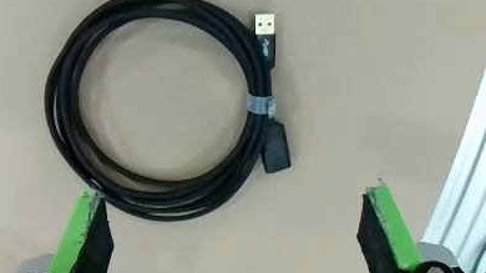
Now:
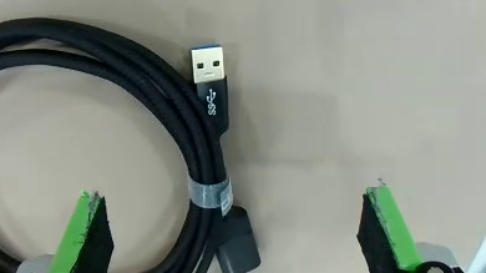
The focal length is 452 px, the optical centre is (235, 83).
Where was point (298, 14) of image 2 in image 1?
out of view
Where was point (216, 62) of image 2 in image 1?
[269, 23]
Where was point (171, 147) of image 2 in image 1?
[237, 79]
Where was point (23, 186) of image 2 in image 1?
[131, 105]
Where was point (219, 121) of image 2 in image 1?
[269, 61]
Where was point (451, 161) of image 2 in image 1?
[423, 103]
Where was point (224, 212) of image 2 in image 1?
[270, 116]
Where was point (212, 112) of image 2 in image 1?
[265, 54]
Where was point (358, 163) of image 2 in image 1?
[358, 98]
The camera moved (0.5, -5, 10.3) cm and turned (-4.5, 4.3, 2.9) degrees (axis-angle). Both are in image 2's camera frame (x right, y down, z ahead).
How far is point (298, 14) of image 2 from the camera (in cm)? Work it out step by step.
Match in image 1: out of view, so can't triangulate
Depth ≈ 16.8 cm
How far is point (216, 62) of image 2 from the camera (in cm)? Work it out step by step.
Match in image 1: (269, 23)
Lens distortion: small
With the camera's turn undone = (269, 23) rotated by (4.5, -4.3, -2.9) degrees = (231, -14)
Shift in y = -14 − 62 = -76 px
Pixels from centre = -14 − 83 = -97 px
Depth = (focal length × move down − pixels from centre × move ahead) / shift = (452 × (-5) − (-97) × 10.3) / (-76) = (-2260 − (-999.1)) / (-76) = -1260.9 / (-76) = 16.6 cm
